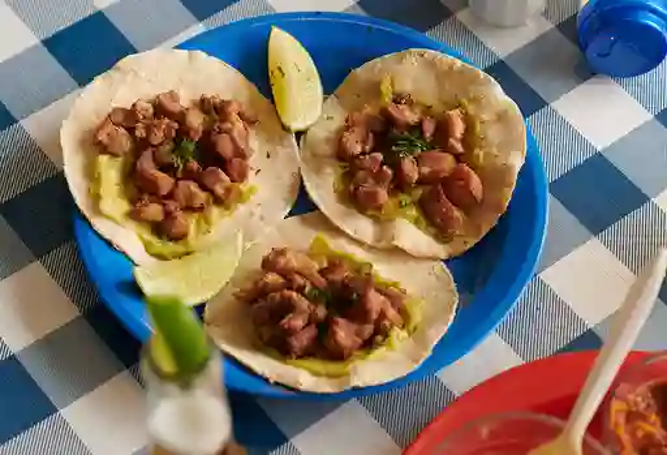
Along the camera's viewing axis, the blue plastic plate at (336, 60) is thirty-four inches out.
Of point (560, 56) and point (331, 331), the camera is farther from point (560, 56).
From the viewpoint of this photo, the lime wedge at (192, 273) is thirty-one inches away.
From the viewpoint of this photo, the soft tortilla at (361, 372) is thirty inches away.
